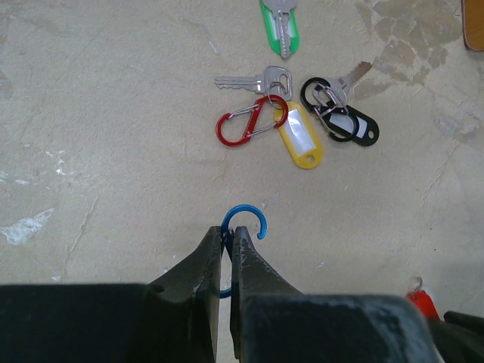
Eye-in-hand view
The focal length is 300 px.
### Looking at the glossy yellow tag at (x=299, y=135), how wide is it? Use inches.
Something like 0.9 inches.

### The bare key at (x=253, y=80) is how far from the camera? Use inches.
7.8 inches.

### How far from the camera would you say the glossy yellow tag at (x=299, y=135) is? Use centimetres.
Roughly 20.3 centimetres.

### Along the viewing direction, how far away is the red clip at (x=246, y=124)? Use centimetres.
I'd estimate 19.8 centimetres.

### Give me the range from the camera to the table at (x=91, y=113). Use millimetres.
Looks like 177 millimetres.

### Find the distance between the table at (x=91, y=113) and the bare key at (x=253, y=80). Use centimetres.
Roughly 10.4 centimetres.

